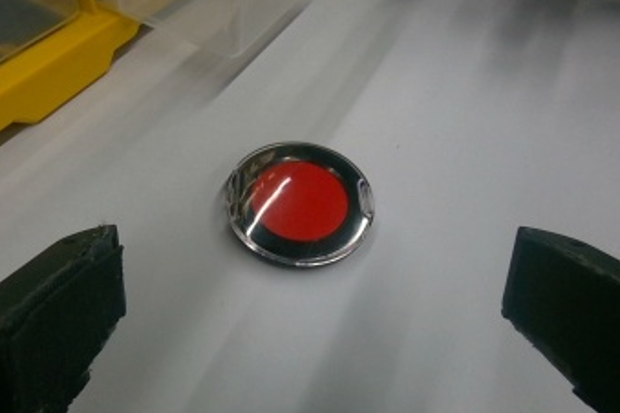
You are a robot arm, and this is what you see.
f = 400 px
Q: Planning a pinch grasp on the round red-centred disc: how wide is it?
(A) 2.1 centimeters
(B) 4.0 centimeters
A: B
